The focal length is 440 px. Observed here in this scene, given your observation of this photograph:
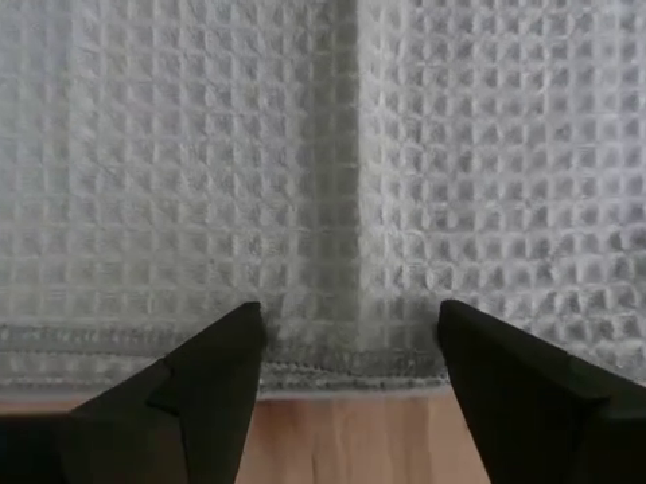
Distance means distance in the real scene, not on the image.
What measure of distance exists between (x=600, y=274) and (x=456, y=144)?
50mm

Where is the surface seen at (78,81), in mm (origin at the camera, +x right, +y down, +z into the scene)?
(-62, -41, 109)

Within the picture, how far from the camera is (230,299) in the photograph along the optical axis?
0.108 m

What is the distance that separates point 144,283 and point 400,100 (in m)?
0.080

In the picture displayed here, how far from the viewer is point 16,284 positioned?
104mm

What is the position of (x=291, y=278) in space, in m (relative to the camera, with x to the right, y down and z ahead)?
(-0.008, 0.009, 0.109)

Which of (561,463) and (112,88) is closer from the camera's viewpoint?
(561,463)

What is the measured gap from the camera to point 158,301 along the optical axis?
10.6 centimetres

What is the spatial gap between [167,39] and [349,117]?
51mm

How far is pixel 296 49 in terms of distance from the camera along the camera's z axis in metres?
0.115

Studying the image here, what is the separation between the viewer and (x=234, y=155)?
0.111 metres

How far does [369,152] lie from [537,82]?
0.050m

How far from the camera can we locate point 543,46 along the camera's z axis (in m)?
0.119

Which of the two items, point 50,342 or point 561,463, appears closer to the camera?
point 561,463

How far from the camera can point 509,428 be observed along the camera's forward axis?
0.077m

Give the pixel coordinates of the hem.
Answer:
(322,362)

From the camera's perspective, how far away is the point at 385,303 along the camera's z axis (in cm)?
11.0
